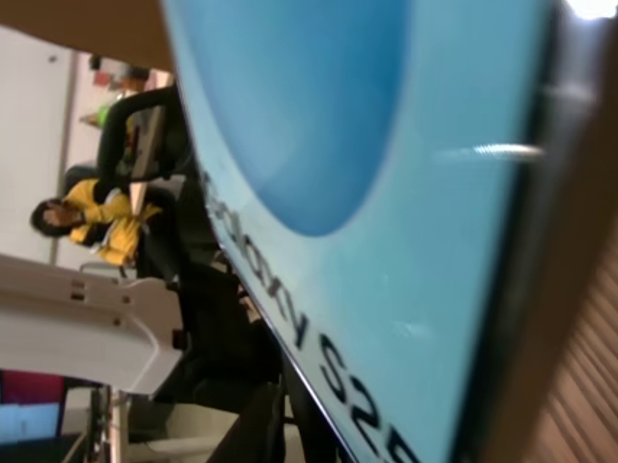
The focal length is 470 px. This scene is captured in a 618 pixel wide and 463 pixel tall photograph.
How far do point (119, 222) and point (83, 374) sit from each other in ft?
6.427

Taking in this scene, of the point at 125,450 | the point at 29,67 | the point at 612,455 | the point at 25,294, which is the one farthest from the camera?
the point at 29,67

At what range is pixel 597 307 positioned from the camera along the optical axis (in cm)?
22.9

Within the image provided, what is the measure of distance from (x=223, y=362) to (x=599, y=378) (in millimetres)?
223

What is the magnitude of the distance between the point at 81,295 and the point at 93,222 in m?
2.073

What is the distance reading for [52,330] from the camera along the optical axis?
26.1 centimetres

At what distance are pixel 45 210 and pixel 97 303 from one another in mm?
2144

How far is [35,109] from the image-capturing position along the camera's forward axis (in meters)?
1.973

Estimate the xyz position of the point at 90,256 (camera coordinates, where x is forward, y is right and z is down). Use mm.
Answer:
(2407, -1118, 130)

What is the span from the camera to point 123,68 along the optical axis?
185.4cm

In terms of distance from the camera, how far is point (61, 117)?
2025 millimetres

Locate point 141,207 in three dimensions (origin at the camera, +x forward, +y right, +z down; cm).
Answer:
(205.4, -73.1, -10.4)

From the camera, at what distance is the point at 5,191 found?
2111 mm

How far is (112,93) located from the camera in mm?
1979

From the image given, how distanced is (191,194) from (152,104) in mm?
620

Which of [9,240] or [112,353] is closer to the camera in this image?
[112,353]

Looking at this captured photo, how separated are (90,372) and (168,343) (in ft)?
0.156

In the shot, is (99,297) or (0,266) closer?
(0,266)

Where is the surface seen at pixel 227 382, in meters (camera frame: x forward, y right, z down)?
(0.322, -0.055, 0.104)

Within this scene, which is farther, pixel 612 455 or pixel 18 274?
pixel 18 274

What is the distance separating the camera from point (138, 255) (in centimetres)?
214.5

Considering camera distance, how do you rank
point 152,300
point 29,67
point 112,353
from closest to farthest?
point 112,353, point 152,300, point 29,67

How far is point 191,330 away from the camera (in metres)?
0.321
